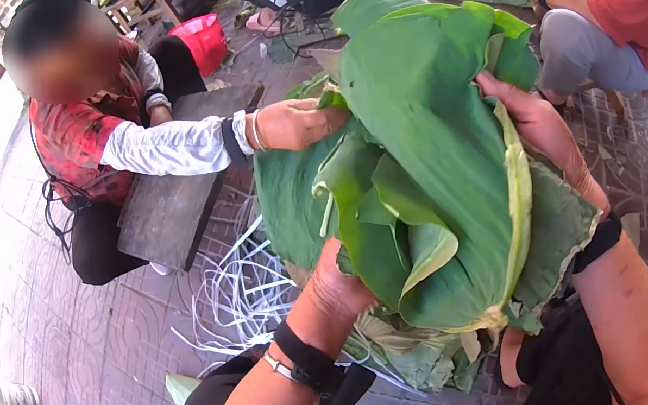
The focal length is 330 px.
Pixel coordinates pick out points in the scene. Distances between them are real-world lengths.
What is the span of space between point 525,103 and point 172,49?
3.146ft

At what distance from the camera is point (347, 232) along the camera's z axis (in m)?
0.271

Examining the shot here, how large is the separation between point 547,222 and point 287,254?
37.8 cm

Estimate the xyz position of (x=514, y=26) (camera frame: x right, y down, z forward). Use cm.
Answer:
(15.1, -15.5, 21.9)

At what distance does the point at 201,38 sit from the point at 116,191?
2.643 ft

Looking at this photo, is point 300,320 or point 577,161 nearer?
point 577,161

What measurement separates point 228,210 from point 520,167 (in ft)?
3.142

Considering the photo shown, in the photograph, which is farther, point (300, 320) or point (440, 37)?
point (300, 320)

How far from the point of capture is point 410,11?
0.769 ft

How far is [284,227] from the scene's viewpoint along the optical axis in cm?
50.2

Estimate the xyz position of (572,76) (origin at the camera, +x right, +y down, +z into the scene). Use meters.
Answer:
(0.533, -0.304, 0.553)

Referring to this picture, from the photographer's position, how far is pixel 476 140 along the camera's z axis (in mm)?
208

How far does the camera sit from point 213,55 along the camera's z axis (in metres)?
1.345

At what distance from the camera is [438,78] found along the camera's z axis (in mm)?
219

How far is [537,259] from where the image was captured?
7.38 inches

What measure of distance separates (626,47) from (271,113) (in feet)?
2.697

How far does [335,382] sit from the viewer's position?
0.292m

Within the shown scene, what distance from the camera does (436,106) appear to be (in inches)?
8.55

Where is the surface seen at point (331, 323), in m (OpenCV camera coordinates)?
(0.006, 0.112, 0.296)

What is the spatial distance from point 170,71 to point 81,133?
0.402 metres
